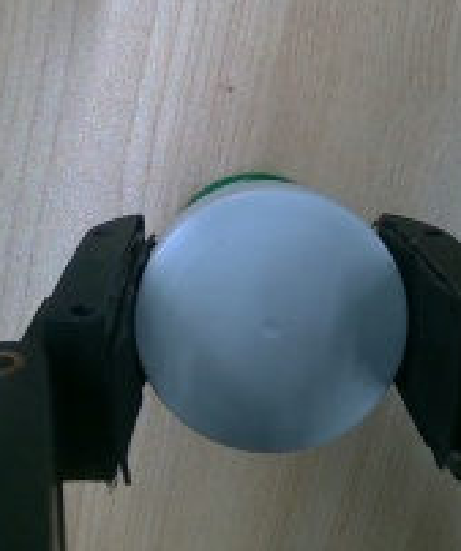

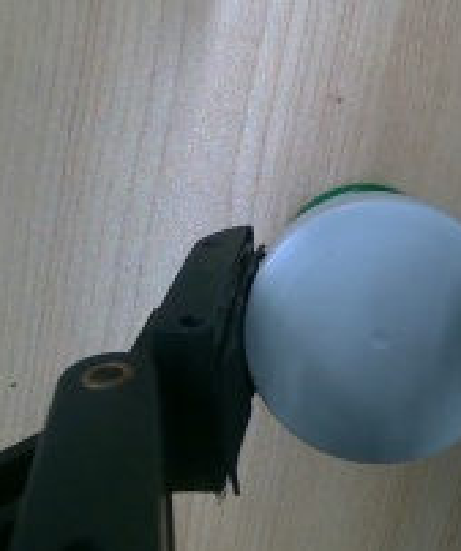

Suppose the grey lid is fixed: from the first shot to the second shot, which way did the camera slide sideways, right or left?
left
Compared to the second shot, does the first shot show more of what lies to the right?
yes
